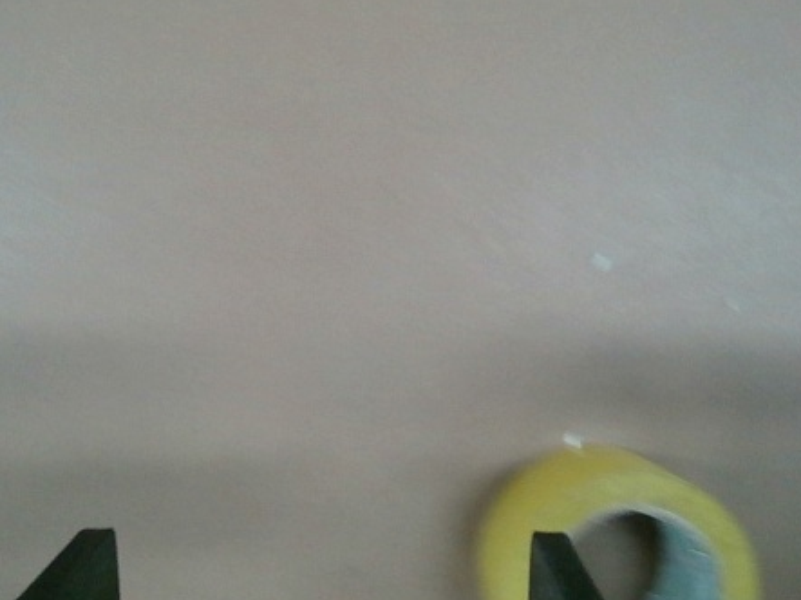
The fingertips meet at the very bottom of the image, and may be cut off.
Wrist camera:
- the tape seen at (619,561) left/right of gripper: right
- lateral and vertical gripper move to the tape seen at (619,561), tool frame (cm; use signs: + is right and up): 13, -7
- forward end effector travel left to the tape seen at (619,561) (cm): 16
